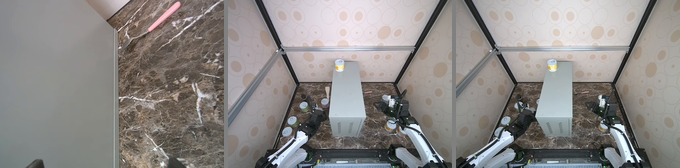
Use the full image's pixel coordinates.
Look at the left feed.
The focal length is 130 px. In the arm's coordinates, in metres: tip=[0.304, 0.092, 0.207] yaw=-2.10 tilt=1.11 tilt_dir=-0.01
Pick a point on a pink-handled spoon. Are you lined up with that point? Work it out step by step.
Pink-handled spoon: pixel (159, 20)
Where the gripper would land, going straight down: (182, 158)
Gap right in the picture: about 0.021 m (measured parallel to the ground, though from here the point appears left of the landing spot)
Gap up in the picture: about 0.293 m
Picture right, in the arm's axes = (cos(yaw), sin(yaw)) = (cos(-2.10), sin(-2.10)) = (-0.505, -0.863)
Picture up, in the arm's axes = (-sin(yaw), cos(yaw)) = (0.863, -0.505)
Move = gap right * picture right + gap up * picture up = 0.021 * (-0.505, -0.863) + 0.293 * (0.863, -0.505) = (0.242, -0.166) m
New position = tip + move = (0.304, 0.092) + (0.242, -0.166) = (0.546, -0.074) m
Length of the move = sqrt(0.242^2 + (-0.166)^2) = 0.293 m
Lined up (within 0.02 m)? 0.293 >= 0.02, so no
